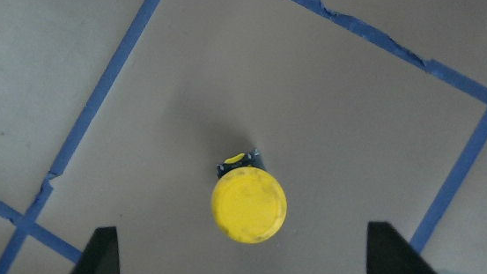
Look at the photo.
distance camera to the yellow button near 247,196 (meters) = 0.22
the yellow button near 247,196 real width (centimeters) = 4
